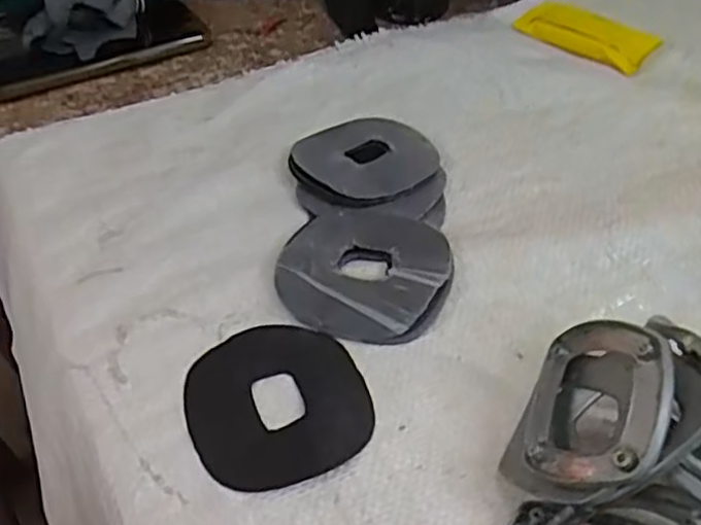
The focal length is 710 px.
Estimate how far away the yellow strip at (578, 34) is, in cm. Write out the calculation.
Edge pixels: (528, 10), (646, 57)
Physical span ≈ 9.5 cm
Span in the image = √((646 − 528)² + (57 − 10)²) = 127 px
Depth = focal length × physical span / span in the image = 710 × 9.5 / 127 = 53.1 cm
